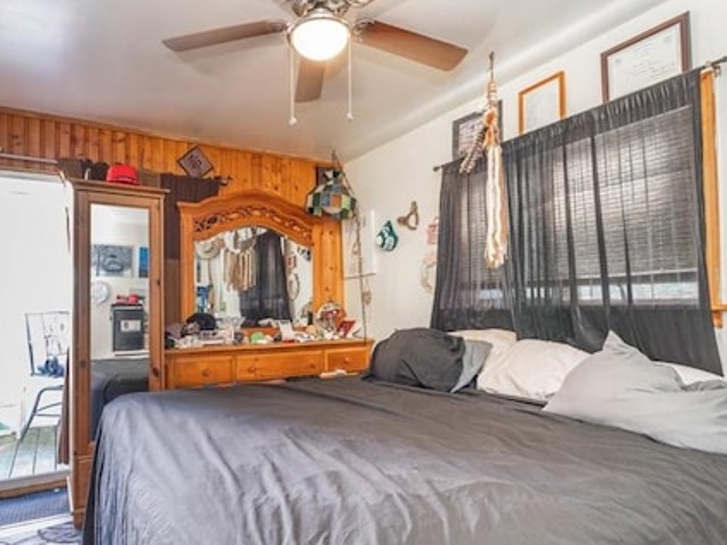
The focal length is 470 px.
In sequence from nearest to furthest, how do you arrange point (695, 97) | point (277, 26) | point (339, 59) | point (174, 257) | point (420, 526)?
point (420, 526), point (277, 26), point (695, 97), point (339, 59), point (174, 257)

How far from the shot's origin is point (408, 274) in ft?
11.4

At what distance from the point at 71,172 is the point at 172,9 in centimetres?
151

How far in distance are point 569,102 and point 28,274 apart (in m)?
3.56

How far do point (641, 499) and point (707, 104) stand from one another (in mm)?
1608

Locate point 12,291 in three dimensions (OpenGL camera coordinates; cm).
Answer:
(-249, -13, -302)

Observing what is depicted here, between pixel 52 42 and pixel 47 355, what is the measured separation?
2319 mm

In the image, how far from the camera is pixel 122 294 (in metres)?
2.68

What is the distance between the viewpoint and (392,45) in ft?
6.46

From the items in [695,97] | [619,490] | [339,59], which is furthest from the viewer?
[339,59]

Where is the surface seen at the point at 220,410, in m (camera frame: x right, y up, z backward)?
(-0.58, -0.55, -1.82)

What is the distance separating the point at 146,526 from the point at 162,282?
6.80 ft

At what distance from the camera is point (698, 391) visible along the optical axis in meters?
1.64

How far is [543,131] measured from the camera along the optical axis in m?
2.58

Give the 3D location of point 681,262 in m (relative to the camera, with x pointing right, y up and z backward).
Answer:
(1.22, 0.03, -2.08)

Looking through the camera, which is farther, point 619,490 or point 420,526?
point 619,490

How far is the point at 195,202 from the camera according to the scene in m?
3.40

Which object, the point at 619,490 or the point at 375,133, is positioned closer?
the point at 619,490

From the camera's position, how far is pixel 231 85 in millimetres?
2687

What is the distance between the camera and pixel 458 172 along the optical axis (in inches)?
118

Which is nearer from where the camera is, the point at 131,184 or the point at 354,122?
the point at 131,184

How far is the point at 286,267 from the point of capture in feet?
12.5

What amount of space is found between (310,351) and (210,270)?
0.97 metres
